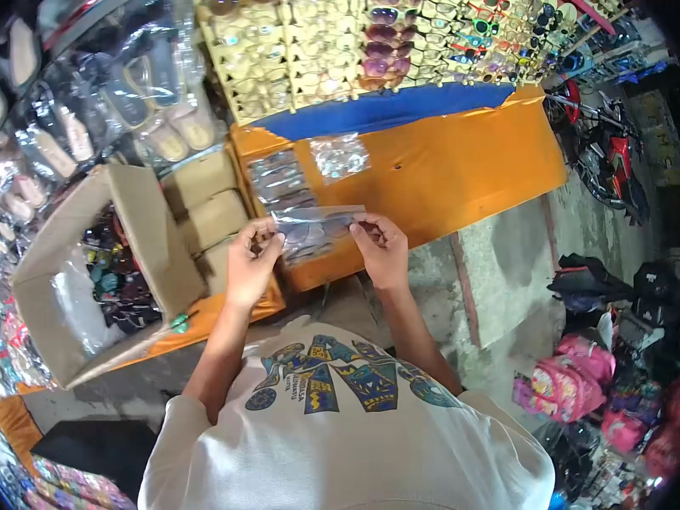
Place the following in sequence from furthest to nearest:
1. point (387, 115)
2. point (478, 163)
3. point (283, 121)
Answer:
1. point (478, 163)
2. point (387, 115)
3. point (283, 121)

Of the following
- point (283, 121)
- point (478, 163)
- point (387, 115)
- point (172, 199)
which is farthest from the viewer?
point (478, 163)

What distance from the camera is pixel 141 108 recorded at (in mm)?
299

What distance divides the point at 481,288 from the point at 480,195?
890 millimetres

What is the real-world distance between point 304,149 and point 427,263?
3.616 ft

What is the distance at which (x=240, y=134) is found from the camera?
24.69 inches

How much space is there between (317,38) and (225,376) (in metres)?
0.703

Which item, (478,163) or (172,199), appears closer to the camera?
(172,199)

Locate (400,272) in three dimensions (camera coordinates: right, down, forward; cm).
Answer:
(9.2, 2.7, 39.5)

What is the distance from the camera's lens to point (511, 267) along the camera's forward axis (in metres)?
1.506

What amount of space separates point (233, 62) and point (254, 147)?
0.847ft

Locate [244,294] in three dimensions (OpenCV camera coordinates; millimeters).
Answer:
(-133, 55, 346)

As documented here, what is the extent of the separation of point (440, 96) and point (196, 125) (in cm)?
77.0

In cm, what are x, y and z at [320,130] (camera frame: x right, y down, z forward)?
(-5.5, -36.4, 70.1)

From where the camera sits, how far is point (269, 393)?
22.8 centimetres

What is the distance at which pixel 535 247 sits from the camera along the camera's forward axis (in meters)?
1.506

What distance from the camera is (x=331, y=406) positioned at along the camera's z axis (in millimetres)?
205

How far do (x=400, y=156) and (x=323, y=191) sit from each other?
0.282 m

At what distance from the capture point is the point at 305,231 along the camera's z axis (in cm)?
42.7

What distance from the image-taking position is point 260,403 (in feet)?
0.697

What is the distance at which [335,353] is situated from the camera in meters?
0.325

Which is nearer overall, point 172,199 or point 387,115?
point 172,199
